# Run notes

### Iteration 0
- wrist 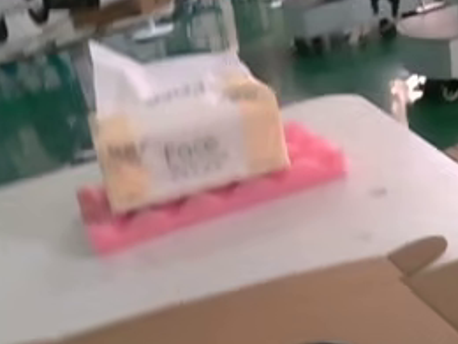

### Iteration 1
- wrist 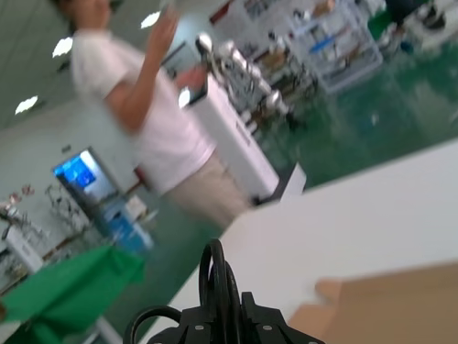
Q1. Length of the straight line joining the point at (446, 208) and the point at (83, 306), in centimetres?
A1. 176.9 centimetres

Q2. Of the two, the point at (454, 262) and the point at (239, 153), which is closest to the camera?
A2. the point at (454, 262)

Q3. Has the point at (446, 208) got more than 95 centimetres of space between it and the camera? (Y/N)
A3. N

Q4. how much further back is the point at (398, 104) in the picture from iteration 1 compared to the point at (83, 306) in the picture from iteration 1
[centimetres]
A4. 163.9 centimetres

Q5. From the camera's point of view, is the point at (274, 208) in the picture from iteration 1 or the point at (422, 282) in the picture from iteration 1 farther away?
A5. the point at (274, 208) in the picture from iteration 1

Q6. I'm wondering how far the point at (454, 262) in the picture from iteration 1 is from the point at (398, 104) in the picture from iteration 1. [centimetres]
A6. 336.5 centimetres

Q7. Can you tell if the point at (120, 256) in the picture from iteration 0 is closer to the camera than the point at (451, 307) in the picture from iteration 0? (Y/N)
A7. N

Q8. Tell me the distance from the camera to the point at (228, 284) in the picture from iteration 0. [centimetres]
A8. 48.2 centimetres

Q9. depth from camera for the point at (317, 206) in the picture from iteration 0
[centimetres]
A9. 56.6 centimetres

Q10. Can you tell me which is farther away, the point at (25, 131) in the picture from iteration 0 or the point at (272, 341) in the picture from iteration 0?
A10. the point at (25, 131) in the picture from iteration 0

